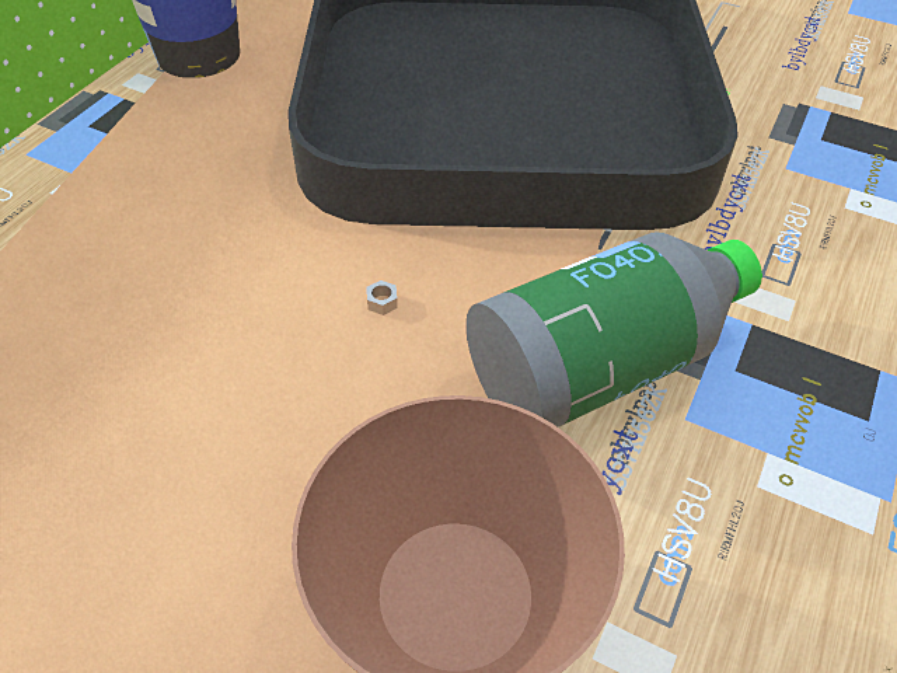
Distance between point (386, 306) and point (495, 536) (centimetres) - 14.2 cm
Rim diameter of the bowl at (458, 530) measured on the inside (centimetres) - 11.6 cm
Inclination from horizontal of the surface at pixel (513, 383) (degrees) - 90°
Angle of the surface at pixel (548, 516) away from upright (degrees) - 29°
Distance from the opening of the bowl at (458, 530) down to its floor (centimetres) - 5.7 cm
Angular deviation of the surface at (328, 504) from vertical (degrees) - 20°
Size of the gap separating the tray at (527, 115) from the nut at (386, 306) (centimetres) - 5.3 cm
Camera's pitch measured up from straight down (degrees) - 40°
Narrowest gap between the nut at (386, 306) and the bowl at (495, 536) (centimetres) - 11.1 cm
